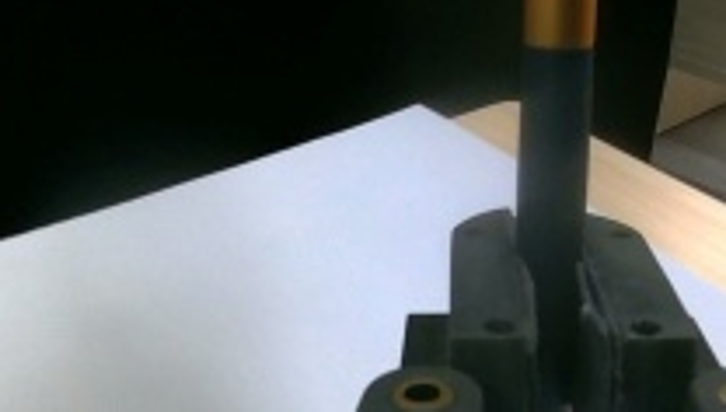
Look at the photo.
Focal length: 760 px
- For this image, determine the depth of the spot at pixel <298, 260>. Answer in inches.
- About 19.0 in.
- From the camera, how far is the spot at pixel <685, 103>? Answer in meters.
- The depth is 1.914 m.
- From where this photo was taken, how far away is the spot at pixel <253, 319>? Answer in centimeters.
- Roughly 44.0 cm from the viewpoint.
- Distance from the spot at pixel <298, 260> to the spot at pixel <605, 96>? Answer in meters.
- I'd say 0.978 m.
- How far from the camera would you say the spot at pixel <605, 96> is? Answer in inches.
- The spot at pixel <605, 96> sits about 51.5 in away.
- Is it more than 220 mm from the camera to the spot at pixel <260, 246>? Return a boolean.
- true
